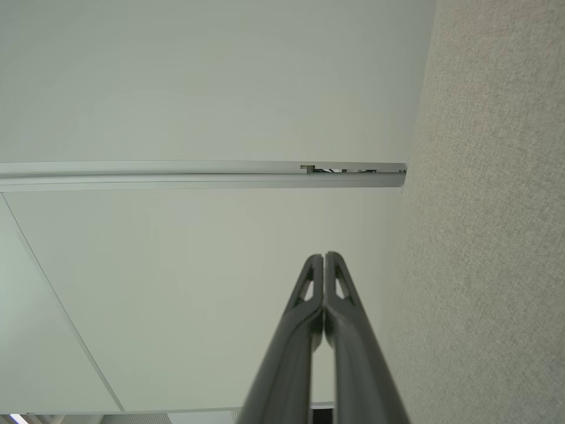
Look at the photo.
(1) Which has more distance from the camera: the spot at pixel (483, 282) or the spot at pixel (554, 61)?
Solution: spot at pixel (483, 282)
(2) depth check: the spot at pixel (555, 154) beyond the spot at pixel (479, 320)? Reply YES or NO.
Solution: NO
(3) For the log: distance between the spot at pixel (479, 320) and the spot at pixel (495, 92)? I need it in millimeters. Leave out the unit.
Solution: 168
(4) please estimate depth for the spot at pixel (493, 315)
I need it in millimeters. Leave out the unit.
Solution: 176
